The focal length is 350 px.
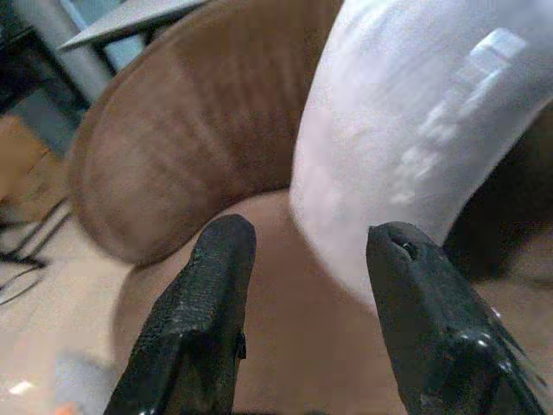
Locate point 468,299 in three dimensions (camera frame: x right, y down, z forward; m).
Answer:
(0.035, 0.017, 0.064)

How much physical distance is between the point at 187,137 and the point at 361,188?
434mm

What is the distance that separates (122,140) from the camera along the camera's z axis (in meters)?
0.642

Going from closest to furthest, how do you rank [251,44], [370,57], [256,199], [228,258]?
[228,258]
[370,57]
[251,44]
[256,199]

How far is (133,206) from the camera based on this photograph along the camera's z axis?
660 millimetres

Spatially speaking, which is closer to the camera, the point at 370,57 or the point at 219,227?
the point at 219,227

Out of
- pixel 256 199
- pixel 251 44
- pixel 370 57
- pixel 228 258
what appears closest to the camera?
pixel 228 258

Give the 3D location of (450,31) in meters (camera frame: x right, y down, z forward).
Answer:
(0.129, -0.133, 0.263)

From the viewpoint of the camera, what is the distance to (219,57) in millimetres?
644

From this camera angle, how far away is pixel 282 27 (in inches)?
23.72

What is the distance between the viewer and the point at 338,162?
0.391 metres

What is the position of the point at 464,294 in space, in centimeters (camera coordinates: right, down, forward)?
(3.5, 1.6, 6.5)

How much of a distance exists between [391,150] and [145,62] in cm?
54.7

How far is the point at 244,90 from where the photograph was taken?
2.133 ft

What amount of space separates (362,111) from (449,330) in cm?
30.8

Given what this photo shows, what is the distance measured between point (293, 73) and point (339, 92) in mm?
277

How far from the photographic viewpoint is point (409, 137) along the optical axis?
0.305 meters

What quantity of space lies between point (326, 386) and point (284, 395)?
0.055 m

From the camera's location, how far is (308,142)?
441 millimetres

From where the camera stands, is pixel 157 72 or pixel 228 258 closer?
pixel 228 258

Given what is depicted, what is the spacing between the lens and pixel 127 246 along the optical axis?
0.681m

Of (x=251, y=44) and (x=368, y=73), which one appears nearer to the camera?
(x=368, y=73)

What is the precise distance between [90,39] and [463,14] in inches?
36.00
